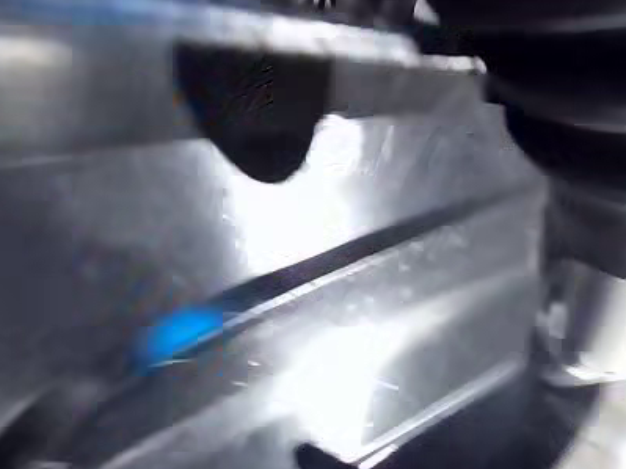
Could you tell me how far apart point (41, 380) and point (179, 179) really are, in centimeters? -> about 5.8 cm
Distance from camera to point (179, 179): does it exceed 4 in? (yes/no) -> yes
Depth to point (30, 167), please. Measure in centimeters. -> about 11.5 cm
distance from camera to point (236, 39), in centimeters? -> about 12.8 cm
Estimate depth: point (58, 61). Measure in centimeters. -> about 11.0 cm
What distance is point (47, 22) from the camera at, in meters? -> about 0.105 m
